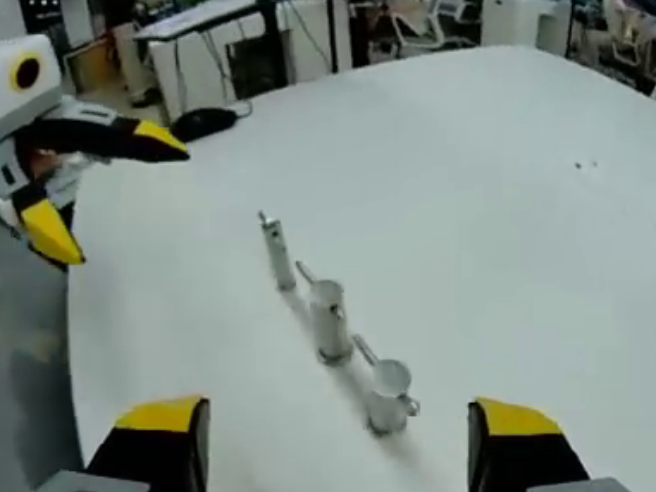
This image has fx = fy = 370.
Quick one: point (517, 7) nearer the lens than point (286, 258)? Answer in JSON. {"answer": false}
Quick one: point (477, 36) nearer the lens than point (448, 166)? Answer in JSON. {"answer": false}
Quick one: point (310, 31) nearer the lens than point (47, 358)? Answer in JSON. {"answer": false}
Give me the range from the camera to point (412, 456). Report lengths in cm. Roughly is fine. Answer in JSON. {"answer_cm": 18}
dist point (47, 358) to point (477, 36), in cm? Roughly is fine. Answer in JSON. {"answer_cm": 401}
